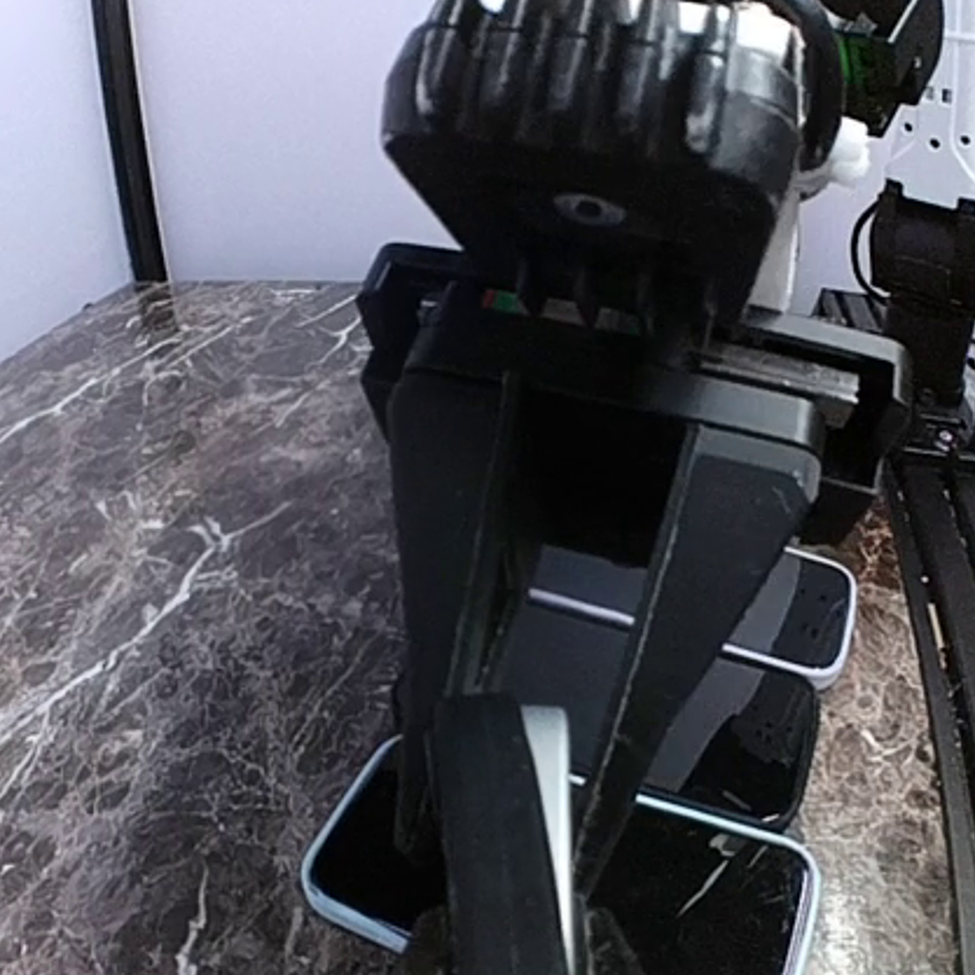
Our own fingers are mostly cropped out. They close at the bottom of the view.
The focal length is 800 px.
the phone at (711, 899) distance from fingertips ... 14.8 cm
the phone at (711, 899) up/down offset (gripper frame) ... 10.3 cm down
